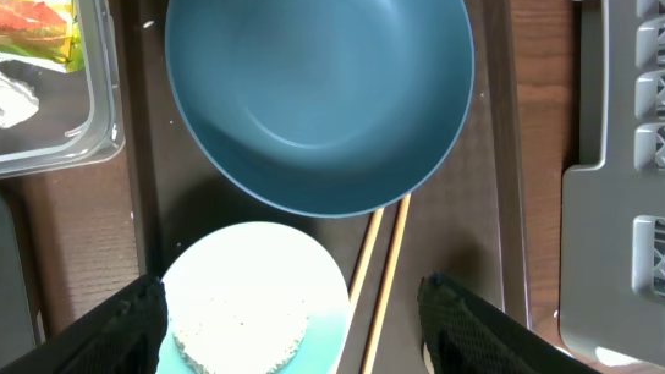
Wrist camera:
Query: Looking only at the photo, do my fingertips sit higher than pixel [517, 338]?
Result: Yes.
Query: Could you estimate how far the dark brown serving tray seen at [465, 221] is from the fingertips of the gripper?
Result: 27.5 centimetres.
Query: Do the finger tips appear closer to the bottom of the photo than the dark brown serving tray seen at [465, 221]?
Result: Yes.
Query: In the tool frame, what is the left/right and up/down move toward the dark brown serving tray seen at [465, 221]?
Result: Right: 14.5 centimetres, then down: 12.2 centimetres.
